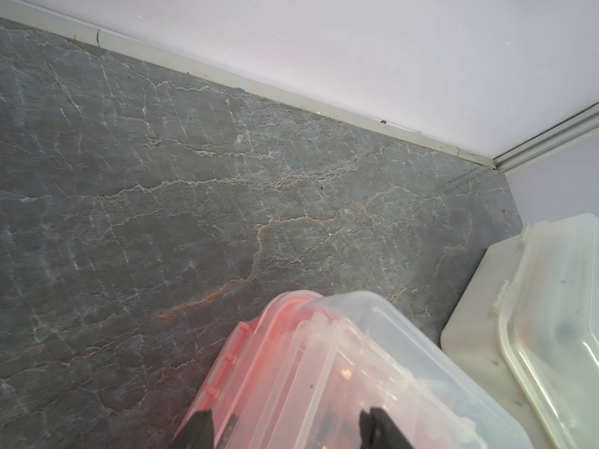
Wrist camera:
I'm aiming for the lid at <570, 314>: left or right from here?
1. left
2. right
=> 2
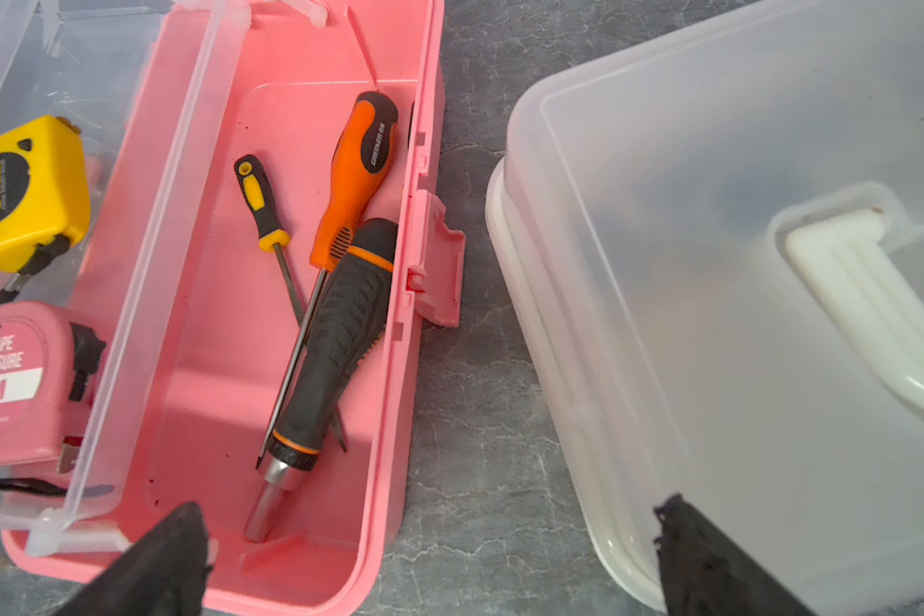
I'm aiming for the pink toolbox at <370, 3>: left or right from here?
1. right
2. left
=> 2
